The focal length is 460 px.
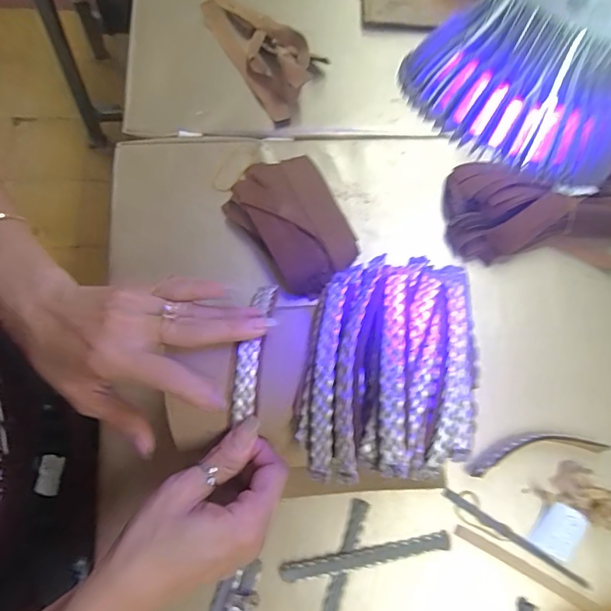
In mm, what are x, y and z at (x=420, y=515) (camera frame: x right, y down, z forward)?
(96, 172, 360)

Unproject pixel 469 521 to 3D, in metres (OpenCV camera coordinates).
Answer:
(0.137, 0.179, 0.360)

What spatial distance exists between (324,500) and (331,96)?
0.419 m

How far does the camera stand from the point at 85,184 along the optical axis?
1255 mm

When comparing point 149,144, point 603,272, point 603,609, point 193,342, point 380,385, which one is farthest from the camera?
point 149,144

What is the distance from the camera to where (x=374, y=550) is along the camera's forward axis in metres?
0.349

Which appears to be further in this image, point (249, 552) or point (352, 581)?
point (352, 581)

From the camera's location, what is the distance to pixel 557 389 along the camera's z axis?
1.322 ft

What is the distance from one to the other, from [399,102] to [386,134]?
1.55 inches

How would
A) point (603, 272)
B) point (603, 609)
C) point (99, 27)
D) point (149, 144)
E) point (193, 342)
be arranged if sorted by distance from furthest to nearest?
1. point (99, 27)
2. point (149, 144)
3. point (603, 272)
4. point (603, 609)
5. point (193, 342)

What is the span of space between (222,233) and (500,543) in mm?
366

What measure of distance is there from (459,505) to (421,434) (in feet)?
0.475

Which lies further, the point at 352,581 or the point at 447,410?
the point at 352,581

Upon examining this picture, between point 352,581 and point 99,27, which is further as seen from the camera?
point 99,27

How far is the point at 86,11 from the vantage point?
1290 mm

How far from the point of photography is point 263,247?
0.429 metres

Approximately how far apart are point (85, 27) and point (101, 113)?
0.288 metres

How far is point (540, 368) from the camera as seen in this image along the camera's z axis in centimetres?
41.1

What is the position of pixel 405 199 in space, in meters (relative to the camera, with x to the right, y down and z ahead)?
(0.104, -0.105, 0.459)

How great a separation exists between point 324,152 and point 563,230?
0.250 m

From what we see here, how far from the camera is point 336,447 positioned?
0.265 meters

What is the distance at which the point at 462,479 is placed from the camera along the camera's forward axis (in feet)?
1.213

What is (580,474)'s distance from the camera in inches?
14.16
